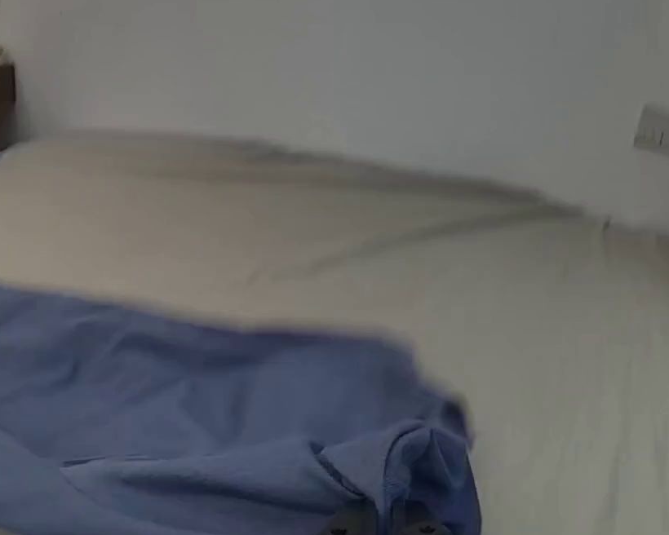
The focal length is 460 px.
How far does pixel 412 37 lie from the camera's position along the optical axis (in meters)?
0.984

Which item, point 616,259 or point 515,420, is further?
point 616,259

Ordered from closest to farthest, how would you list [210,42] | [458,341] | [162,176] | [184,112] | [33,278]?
[458,341] → [33,278] → [162,176] → [210,42] → [184,112]

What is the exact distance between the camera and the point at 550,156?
100.7 cm

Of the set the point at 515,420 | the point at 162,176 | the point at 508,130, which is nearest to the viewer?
the point at 515,420

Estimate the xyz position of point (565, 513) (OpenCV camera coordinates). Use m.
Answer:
(0.178, 0.191, 0.294)

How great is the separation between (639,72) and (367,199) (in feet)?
2.318

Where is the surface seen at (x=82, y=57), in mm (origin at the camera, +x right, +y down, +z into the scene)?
(-790, -660, 1230)

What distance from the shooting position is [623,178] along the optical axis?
3.170 feet

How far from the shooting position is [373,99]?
107.5 cm

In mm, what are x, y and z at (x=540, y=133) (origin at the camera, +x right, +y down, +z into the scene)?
(475, -325, 990)

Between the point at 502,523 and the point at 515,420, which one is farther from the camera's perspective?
the point at 515,420

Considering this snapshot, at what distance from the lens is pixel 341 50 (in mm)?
1042

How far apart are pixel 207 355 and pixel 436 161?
33.10 inches

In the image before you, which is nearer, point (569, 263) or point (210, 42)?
point (569, 263)

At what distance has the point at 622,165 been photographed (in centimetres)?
95.6

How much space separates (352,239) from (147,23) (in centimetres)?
95.2

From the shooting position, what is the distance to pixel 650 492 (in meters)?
0.307

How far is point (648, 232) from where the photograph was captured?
3.145 ft

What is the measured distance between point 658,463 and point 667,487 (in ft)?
0.099

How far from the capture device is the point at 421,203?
0.890 m

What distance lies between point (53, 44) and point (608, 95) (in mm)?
1609

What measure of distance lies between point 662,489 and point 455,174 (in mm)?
895
